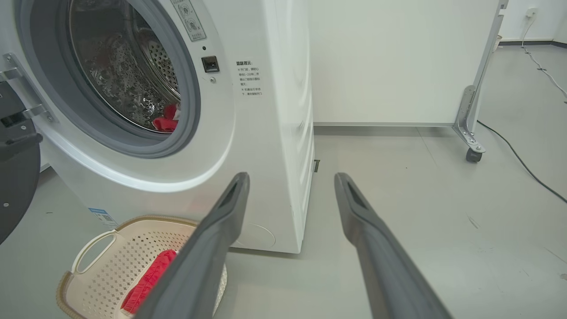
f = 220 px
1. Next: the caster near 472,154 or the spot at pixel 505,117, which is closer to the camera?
The caster near 472,154
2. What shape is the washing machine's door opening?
It is round.
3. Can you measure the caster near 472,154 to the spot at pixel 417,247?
45.3 cm
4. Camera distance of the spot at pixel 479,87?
73.2 cm
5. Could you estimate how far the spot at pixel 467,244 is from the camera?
52.3 cm
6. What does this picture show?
A two-fingered gripper is in front of an open white front-loading washing machine with something red in its drum, beside a basket holding a red item, on a pale grey floor.
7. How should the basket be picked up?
Grip it by the handle or rim and lift it slowly, keeping it level so nothing falls out.
